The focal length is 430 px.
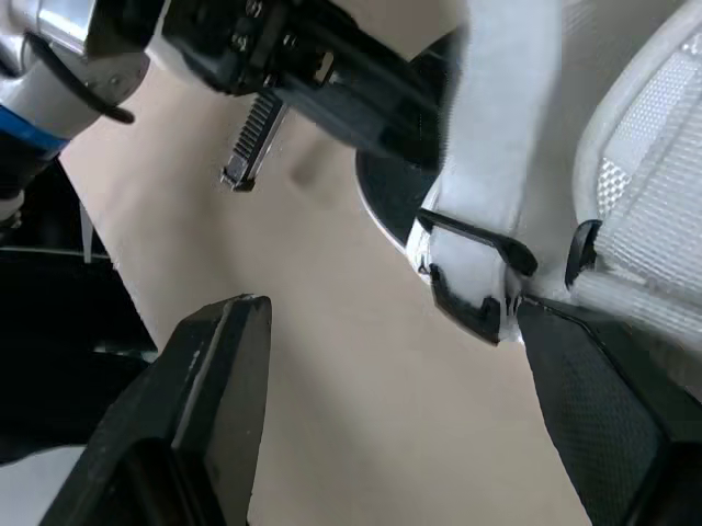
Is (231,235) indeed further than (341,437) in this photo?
Yes

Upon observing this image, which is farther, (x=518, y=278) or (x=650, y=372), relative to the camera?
(x=518, y=278)

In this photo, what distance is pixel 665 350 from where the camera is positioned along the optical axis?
0.071 metres

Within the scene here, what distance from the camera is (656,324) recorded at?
0.235 ft

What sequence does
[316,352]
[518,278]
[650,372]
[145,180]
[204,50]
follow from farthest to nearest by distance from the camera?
[145,180]
[316,352]
[204,50]
[518,278]
[650,372]

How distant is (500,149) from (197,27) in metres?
0.095

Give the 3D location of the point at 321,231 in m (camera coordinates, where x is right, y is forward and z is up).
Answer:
(-0.013, 0.178, 0.014)

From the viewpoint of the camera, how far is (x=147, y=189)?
0.258m

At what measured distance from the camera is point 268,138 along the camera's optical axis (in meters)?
0.179

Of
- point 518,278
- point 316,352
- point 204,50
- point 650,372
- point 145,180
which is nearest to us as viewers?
point 650,372

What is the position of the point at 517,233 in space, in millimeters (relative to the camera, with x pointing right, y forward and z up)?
(36, 95, 7)

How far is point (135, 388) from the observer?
0.204ft

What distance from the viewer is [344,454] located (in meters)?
0.158

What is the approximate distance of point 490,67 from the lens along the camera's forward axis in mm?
88

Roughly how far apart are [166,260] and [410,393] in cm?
16.0

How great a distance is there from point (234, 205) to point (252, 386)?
148mm

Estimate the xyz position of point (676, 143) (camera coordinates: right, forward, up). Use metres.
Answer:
(0.050, 0.066, 0.019)

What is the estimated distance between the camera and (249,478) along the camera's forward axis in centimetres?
7.1

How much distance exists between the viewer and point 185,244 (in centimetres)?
22.9

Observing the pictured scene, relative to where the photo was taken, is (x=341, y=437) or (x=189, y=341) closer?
(x=189, y=341)

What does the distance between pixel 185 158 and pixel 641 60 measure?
217 millimetres

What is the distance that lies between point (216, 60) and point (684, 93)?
0.376ft
